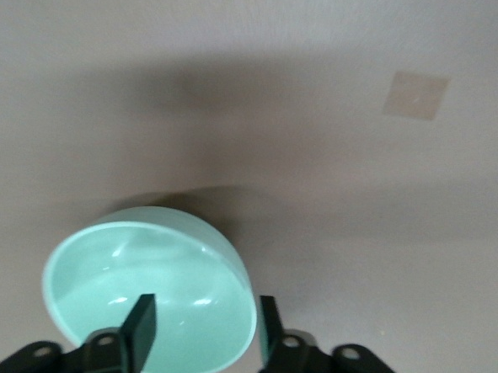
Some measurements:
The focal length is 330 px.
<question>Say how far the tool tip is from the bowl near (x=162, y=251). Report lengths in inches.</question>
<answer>3.4 inches away.</answer>
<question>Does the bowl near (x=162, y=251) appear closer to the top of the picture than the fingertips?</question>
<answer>Yes.</answer>
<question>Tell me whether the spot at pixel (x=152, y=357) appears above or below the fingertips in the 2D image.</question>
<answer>In the 2D image, the spot at pixel (x=152, y=357) is below the fingertips.</answer>
